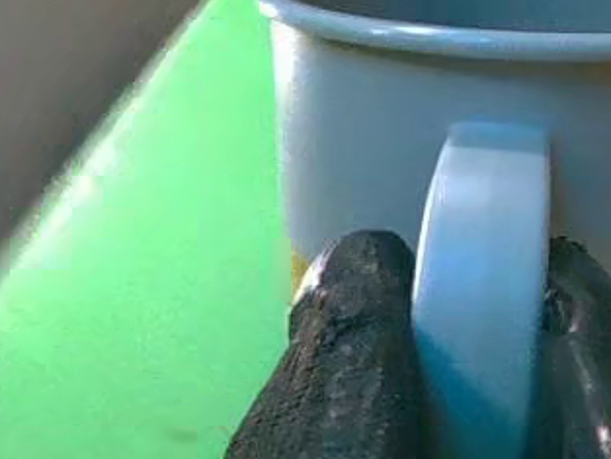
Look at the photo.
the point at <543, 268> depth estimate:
0.073 meters.
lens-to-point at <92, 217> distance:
0.364 meters.
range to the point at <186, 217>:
0.353 meters.
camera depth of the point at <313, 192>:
0.123 meters.
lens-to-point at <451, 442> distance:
0.073 meters.
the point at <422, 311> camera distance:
0.073 meters.
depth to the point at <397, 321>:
0.074 meters.
